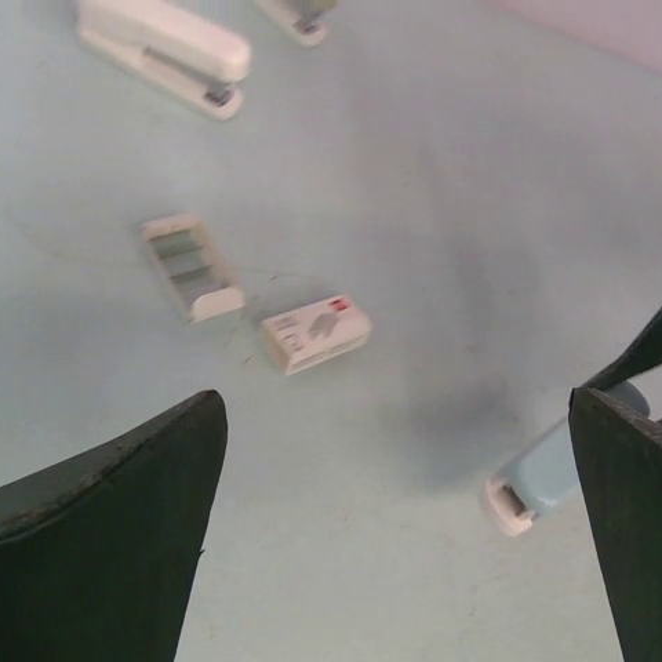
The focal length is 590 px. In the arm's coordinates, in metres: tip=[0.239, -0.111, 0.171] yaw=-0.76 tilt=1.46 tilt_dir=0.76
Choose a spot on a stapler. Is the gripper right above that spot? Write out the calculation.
Stapler: pixel (157, 40)
Going straight down, the gripper lands at: (243, 544)
Offset right in the picture ≈ -0.100 m
Offset up in the picture ≈ 0.275 m
Picture right, in the arm's axes = (cos(yaw), sin(yaw)) = (cos(-0.76), sin(-0.76)) = (0.725, -0.689)
Picture up, in the arm's axes = (-sin(yaw), cos(yaw)) = (0.689, 0.725)
Move = offset right · picture right + offset up · picture up = -0.100 · (0.725, -0.689) + 0.275 · (0.689, 0.725) = (0.117, 0.268) m
Goal = tip + move = (0.239, -0.111) + (0.117, 0.268) = (0.356, 0.157) m
Length of the move = √(0.117² + 0.268²) = 0.292 m
Lined up (within 0.02 m)? 0.292 ≥ 0.02, so no
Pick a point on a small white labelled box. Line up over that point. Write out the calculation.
Small white labelled box: pixel (316, 331)
Going straight down, the gripper lands at: (243, 544)
Offset right in the picture ≈ 0.019 m
Offset up in the picture ≈ 0.108 m
Picture right, in the arm's axes = (cos(yaw), sin(yaw)) = (cos(-0.76), sin(-0.76)) = (0.725, -0.689)
Picture up, in the arm's axes = (-sin(yaw), cos(yaw)) = (0.689, 0.725)
Move = offset right · picture right + offset up · picture up = 0.019 · (0.725, -0.689) + 0.108 · (0.689, 0.725) = (0.088, 0.065) m
Goal = tip + move = (0.239, -0.111) + (0.088, 0.065) = (0.327, -0.046) m
Length of the move = √(0.088² + 0.065²) = 0.109 m
Already lined up (within 0.02 m)? 0.109 ≥ 0.02, so no
